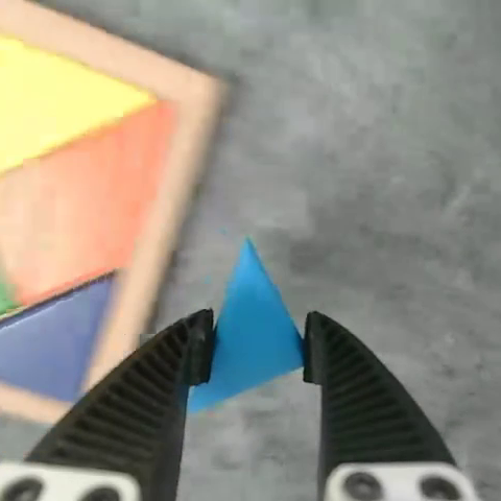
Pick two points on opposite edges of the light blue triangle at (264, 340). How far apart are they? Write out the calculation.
Actual size ≈ 2.3 cm
Edges: (215, 324), (302, 354)
Size in the image = √((302 - 215)² + (354 - 324)²) = 92 px
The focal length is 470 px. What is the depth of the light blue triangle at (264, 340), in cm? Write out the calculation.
Distance from the camera = focal length · actual size / size in the image = 470 · 2.3 / 92 = 11.8 cm
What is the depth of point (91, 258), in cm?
14.0
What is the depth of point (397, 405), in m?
0.093
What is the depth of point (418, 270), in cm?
15.6
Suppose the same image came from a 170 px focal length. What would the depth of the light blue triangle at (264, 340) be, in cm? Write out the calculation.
Distance from the camera = focal length · actual size / size in the image = 170 · 2.3 / 92 = 4.2 cm
